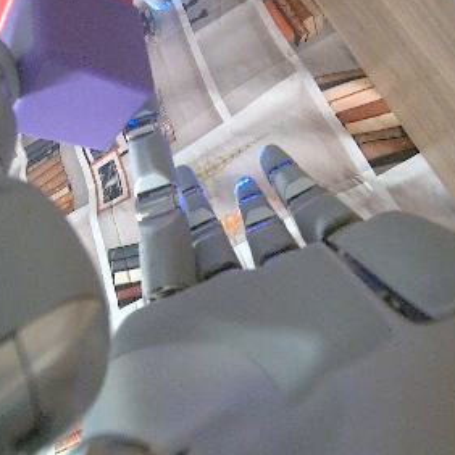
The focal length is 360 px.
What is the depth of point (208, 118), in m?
0.657
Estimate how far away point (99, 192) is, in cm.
70.0
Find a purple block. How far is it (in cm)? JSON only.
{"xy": [71, 31], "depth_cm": 11.9}
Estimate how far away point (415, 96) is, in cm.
43.2
